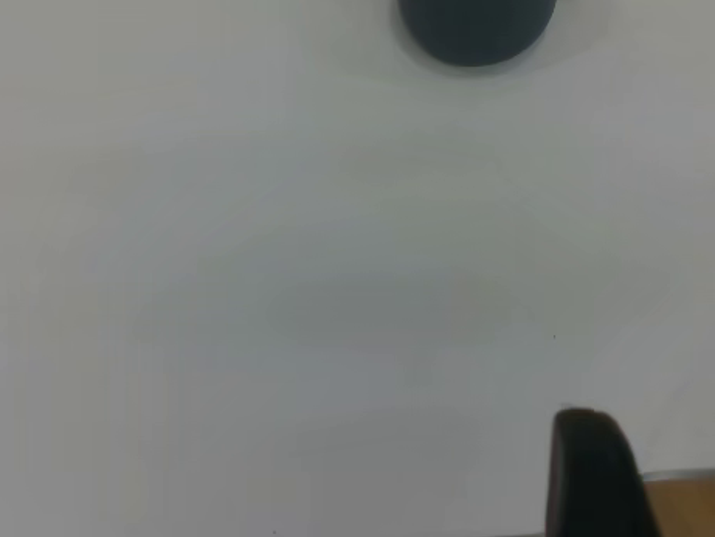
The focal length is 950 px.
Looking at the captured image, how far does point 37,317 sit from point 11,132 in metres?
0.117

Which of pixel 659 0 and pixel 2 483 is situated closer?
pixel 2 483

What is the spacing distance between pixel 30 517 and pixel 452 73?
325 mm

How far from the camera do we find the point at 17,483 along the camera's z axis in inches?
18.30

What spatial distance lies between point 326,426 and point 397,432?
0.035 meters

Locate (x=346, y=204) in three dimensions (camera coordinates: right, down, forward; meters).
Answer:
(-0.006, -0.035, 0.519)

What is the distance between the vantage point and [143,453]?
18.39 inches

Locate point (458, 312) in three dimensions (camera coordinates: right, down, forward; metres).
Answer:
(0.052, 0.023, 0.489)

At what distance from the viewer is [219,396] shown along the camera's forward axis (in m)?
0.477

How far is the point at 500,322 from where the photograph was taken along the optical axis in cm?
48.6

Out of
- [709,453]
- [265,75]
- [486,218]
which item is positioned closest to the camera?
[709,453]

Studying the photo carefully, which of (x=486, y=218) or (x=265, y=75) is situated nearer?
(x=486, y=218)

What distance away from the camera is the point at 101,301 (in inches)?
19.77

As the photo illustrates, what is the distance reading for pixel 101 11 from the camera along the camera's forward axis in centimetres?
58.3

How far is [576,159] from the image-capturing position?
524mm

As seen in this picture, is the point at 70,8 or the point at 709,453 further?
the point at 70,8

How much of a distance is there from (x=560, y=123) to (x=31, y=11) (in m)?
0.323

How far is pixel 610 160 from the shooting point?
522mm

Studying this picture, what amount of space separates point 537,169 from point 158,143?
8.37 inches

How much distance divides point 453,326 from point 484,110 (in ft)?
0.441

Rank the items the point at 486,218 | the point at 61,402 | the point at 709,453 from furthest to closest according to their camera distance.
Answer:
the point at 486,218
the point at 61,402
the point at 709,453

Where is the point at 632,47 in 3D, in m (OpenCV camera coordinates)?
(0.162, -0.131, 0.554)

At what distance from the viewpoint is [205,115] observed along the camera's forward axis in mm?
548
